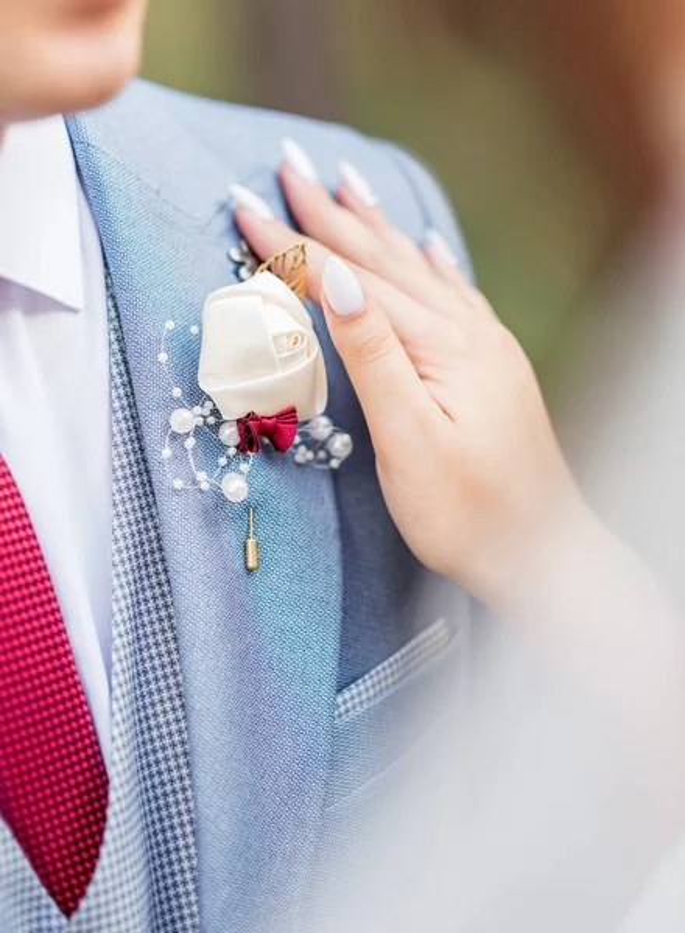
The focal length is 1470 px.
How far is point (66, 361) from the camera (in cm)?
49.2
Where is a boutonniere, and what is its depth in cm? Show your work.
Pixel: (251, 391)
Endpoints: (248, 568), (282, 254)
Apparent size = sqrt((282 - 248)^2 + (568 - 254)^2) = 316 px
Physical size ≈ 10.6 cm
Distance from the camera = focal length * physical size / apparent size = 1470 * 10.6 / 316 = 49.3 cm
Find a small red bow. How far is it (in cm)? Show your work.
Pixel: (266, 429)
Endpoints: (240, 439), (296, 423)
Apparent size = sqrt((296 - 240)^2 + (439 - 423)^2) = 58 px
Physical size ≈ 2.0 cm
Distance from the camera = focal length * physical size / apparent size = 1470 * 2.0 / 58 = 50.7 cm
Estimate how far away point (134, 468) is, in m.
0.49
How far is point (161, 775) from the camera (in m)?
0.48
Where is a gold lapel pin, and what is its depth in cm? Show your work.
Pixel: (251, 546)
Endpoints: (251, 509), (251, 573)
Apparent size = 573 - 509 = 64 px
Physical size ≈ 2.2 cm
Distance from the camera = focal length * physical size / apparent size = 1470 * 2.2 / 64 = 50.5 cm
